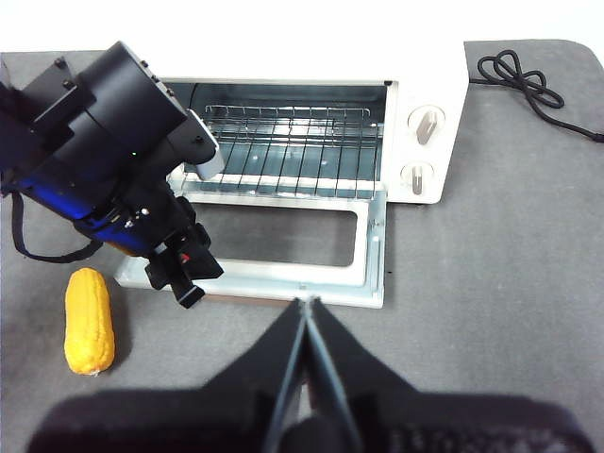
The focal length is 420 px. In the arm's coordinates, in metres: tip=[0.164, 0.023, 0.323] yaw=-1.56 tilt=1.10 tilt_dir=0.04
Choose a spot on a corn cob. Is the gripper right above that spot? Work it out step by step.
Corn cob: pixel (90, 321)
Spot straight below the gripper: below the image
Gap right in the image ~ -0.234 m
Gap up in the image ~ 0.155 m
Image right, in the arm's axes = (cos(yaw), sin(yaw)) = (cos(-1.56), sin(-1.56)) = (0.011, -1.000)
Image up, in the arm's axes = (-sin(yaw), cos(yaw)) = (1.000, 0.011)
Move = gap right * image right + gap up * image up = -0.234 * (0.011, -1.000) + 0.155 * (1.000, 0.011) = (0.152, 0.236) m
Target = tip + move = (0.164, 0.023) + (0.152, 0.236) = (0.316, 0.259) m
Length of the move = sqrt(0.152**2 + 0.236**2) = 0.281 m
Lined up (within 0.02 m)? 0.281 >= 0.02, so no
